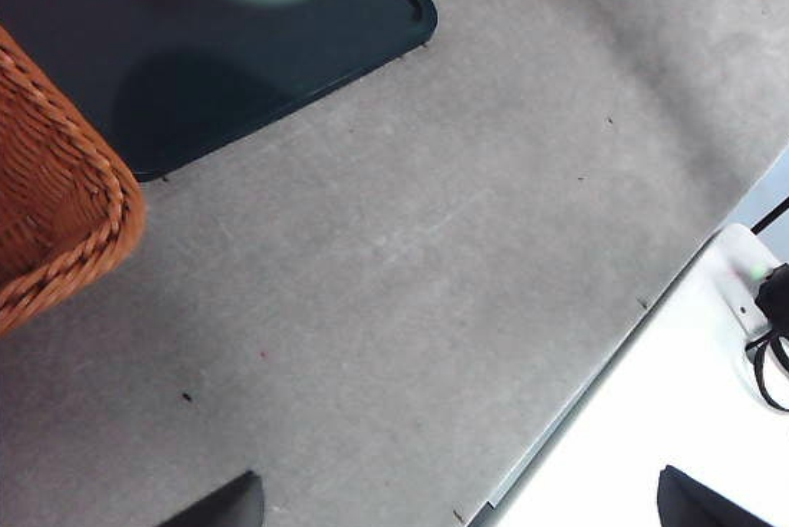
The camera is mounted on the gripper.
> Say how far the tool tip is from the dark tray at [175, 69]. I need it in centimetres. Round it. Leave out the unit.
35
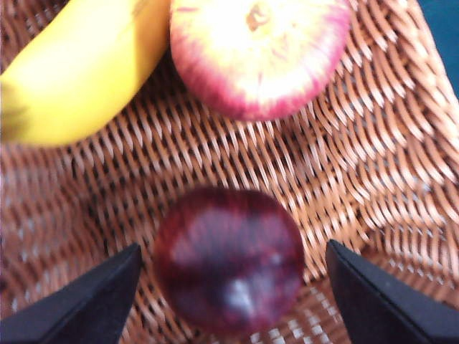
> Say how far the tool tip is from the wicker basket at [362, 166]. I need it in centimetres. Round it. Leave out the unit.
9
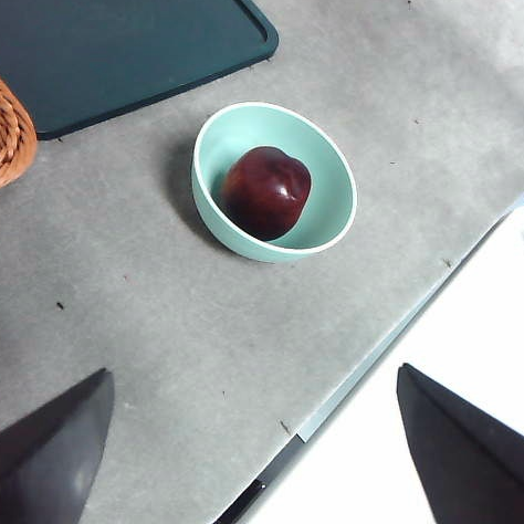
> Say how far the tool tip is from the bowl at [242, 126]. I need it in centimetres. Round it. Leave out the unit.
28
